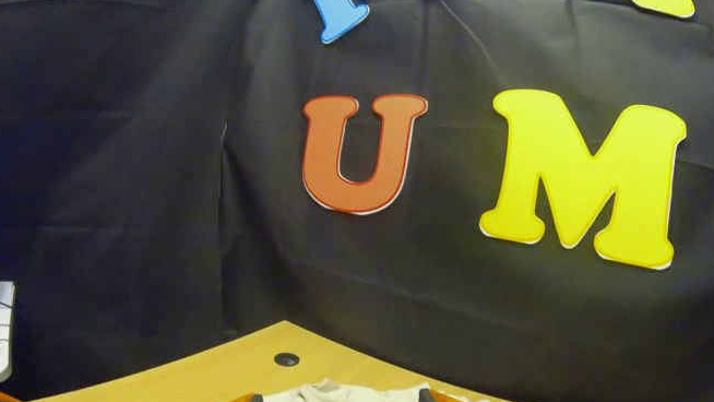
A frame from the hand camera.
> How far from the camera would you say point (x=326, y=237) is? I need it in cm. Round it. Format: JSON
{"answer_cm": 81}
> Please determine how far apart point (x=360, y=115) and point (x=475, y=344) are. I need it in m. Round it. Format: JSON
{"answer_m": 0.60}
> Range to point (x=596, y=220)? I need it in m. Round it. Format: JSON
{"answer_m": 0.49}
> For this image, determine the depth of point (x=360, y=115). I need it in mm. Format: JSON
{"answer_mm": 767}
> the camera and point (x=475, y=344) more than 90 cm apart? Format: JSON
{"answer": false}
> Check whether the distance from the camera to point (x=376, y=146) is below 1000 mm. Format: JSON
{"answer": true}
